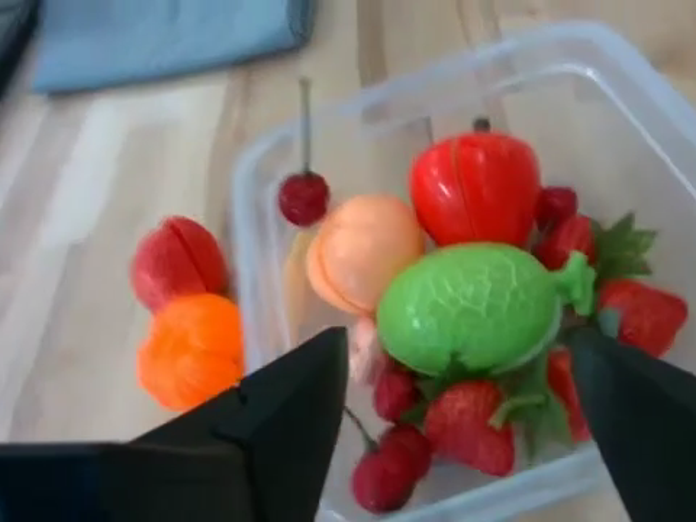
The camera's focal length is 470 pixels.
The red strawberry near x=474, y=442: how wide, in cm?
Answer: 3.0 cm
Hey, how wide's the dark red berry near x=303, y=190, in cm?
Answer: 2.1 cm
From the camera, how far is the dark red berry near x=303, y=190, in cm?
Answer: 20.0 cm
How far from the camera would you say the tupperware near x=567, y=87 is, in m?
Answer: 0.274 m
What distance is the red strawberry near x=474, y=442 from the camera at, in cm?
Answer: 15.6 cm
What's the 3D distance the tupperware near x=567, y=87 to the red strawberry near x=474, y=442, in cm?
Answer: 21.3 cm
